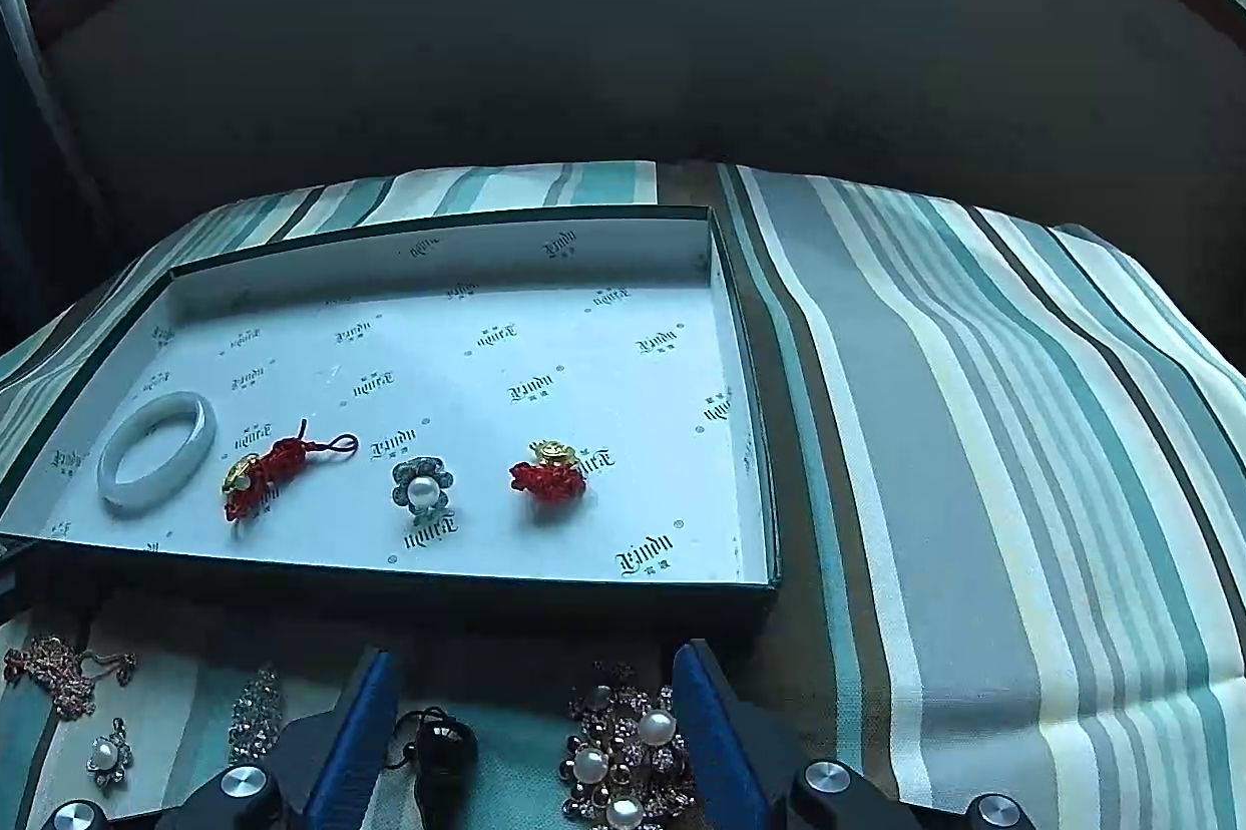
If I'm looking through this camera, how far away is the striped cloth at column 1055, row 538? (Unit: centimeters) It's roughly 17.0 centimeters from the lens.
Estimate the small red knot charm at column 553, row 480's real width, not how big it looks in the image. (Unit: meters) Somewhere near 0.023 meters.
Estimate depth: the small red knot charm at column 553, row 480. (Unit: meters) 0.202 meters or so.
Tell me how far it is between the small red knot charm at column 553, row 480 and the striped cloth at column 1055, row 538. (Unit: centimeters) Straight line: 19.3 centimeters.
